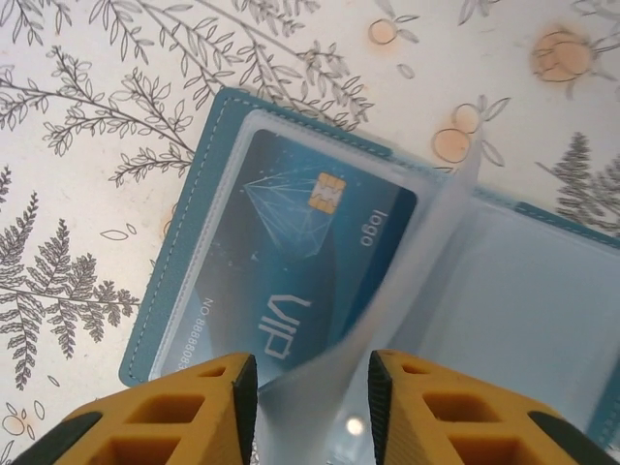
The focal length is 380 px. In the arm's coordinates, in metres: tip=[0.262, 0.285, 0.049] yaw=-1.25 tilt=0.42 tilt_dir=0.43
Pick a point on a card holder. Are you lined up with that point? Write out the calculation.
Card holder: at (177, 254)
Where the gripper would land: (317, 334)
Gap right in the image ≈ -0.046 m
Gap up in the image ≈ 0.026 m
Image right, in the arm's axes = (cos(yaw), sin(yaw)) = (cos(-1.25), sin(-1.25)) = (0.315, -0.949)
Image up, in the arm's axes = (-sin(yaw), cos(yaw)) = (0.949, 0.315)
Move = gap right × image right + gap up × image up = -0.046 × (0.315, -0.949) + 0.026 × (0.949, 0.315) = (0.010, 0.052) m
Target = tip + move = (0.262, 0.285) + (0.010, 0.052) = (0.272, 0.337) m
Length of the move = √(0.010² + 0.052²) = 0.053 m
Lined up (within 0.02 m)? 0.053 ≥ 0.02, so no
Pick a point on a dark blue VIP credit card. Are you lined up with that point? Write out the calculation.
Dark blue VIP credit card: at (291, 242)
Where the gripper would land: (317, 334)
Gap right in the image ≈ -0.008 m
Gap up in the image ≈ 0.029 m
Image right, in the arm's axes = (cos(yaw), sin(yaw)) = (cos(-1.25), sin(-1.25)) = (0.315, -0.949)
Image up, in the arm's axes = (-sin(yaw), cos(yaw)) = (0.949, 0.315)
Move = gap right × image right + gap up × image up = -0.008 × (0.315, -0.949) + 0.029 × (0.949, 0.315) = (0.025, 0.017) m
Target = tip + move = (0.262, 0.285) + (0.025, 0.017) = (0.287, 0.302) m
Length of the move = √(0.025² + 0.017²) = 0.030 m
Lined up (within 0.02 m)? 0.030 ≥ 0.02, so no
